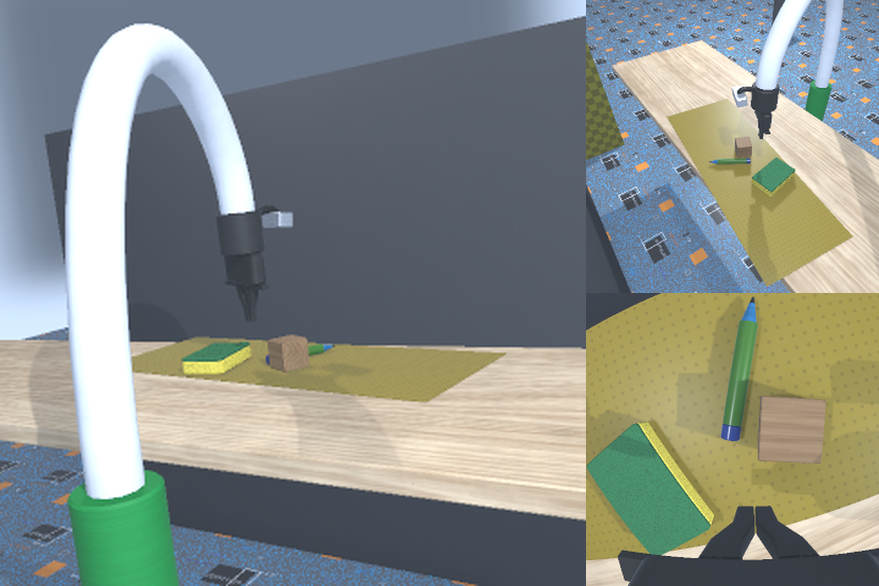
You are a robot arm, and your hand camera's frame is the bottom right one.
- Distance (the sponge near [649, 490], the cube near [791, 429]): 5 in.
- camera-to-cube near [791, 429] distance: 7 in.
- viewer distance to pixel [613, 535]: 10 in.
